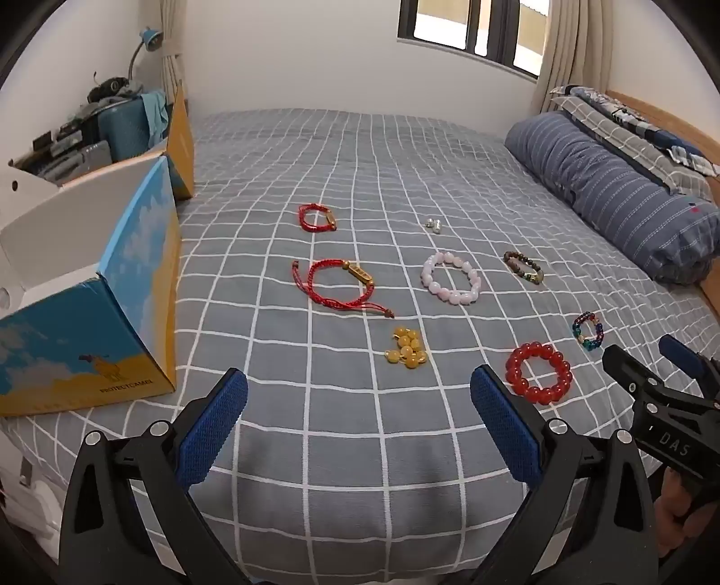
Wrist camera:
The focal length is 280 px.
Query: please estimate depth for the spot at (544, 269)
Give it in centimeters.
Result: 33.5 cm.
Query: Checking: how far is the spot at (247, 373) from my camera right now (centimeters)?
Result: 18.7 cm.
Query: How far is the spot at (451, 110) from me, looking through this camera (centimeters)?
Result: 99.2 cm.
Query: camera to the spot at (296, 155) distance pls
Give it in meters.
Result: 0.647 m.
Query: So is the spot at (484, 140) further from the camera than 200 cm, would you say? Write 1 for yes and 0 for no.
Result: 0
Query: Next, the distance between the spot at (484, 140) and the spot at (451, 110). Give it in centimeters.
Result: 21.9 cm.
